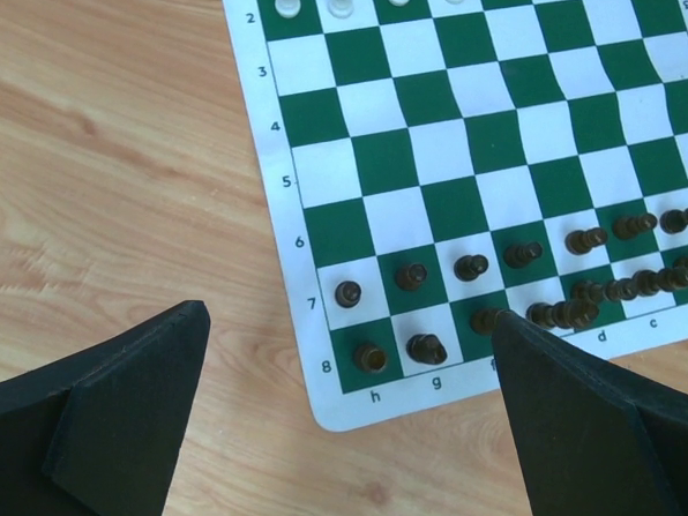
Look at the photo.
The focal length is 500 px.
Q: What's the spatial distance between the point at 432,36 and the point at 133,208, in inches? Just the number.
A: 8.6
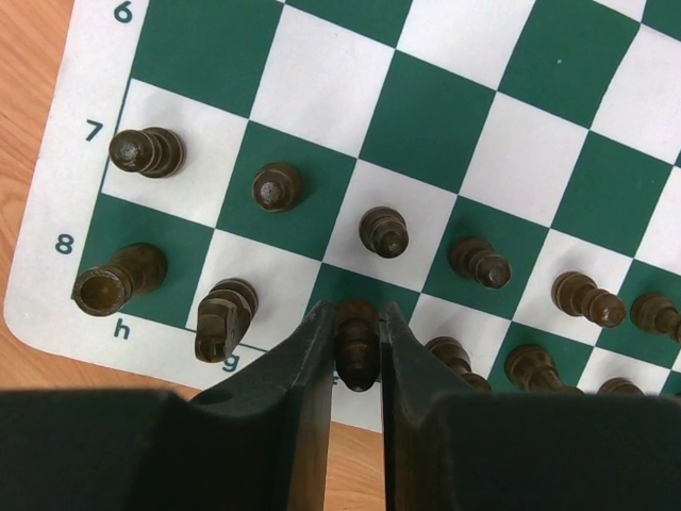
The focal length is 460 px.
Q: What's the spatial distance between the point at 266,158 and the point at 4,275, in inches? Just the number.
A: 3.6
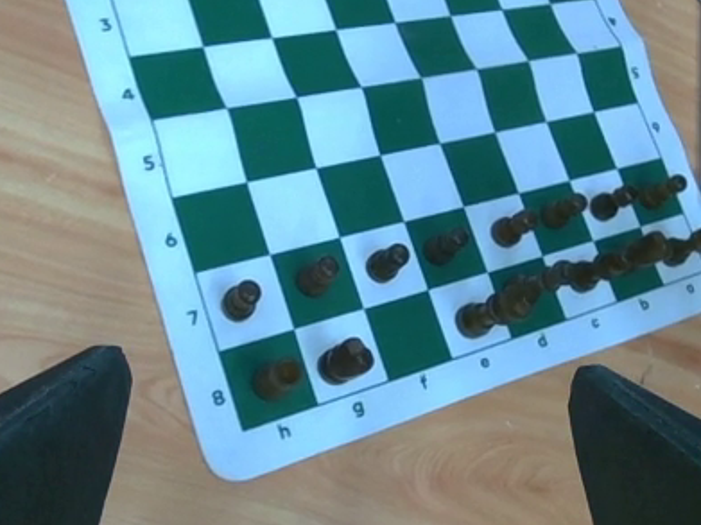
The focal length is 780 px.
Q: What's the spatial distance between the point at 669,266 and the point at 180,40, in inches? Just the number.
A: 11.8
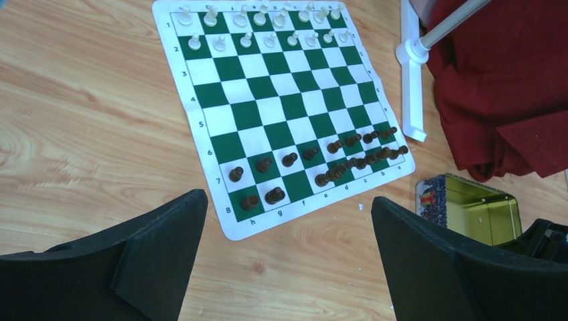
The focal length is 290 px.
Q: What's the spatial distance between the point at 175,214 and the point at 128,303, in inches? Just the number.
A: 1.5
